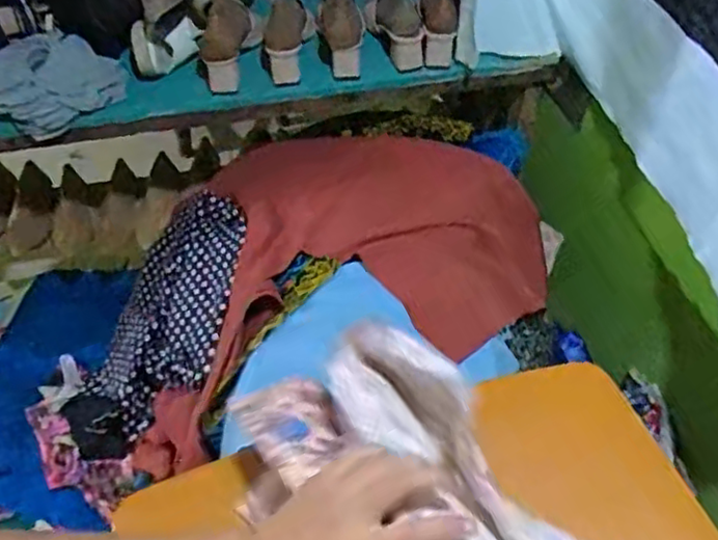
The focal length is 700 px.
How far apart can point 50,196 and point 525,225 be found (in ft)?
3.315

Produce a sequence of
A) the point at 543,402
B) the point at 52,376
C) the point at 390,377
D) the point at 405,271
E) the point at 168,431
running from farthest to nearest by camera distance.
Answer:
the point at 52,376 > the point at 168,431 > the point at 405,271 > the point at 543,402 > the point at 390,377

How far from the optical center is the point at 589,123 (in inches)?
47.35

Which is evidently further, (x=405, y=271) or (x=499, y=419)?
(x=405, y=271)

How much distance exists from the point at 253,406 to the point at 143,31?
2.493ft

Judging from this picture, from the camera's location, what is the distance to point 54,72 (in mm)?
1078

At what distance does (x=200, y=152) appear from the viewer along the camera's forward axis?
164.9cm

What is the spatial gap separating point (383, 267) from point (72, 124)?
55.5 centimetres

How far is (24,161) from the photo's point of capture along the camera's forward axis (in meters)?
1.456

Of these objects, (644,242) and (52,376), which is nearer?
(644,242)

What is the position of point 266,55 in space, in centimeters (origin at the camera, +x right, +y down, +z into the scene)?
(-15.1, -35.1, 112.3)

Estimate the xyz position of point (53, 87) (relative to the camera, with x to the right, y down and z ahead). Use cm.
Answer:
(-46.4, -27.9, 107.2)

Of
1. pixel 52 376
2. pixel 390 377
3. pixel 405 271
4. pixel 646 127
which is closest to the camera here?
pixel 390 377

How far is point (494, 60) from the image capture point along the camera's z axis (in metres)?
1.159

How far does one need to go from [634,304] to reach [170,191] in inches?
38.08

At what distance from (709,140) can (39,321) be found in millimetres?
1345

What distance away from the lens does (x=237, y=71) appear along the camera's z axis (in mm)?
1101

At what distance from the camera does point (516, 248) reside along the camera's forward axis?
3.378 feet

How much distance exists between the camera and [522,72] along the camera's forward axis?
1.177 metres

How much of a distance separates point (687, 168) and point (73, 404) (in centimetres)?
112.4

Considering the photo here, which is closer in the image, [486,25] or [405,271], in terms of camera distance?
[405,271]

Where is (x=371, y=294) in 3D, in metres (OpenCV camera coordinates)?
(0.018, 0.030, 0.904)

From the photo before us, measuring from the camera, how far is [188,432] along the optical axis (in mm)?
1158
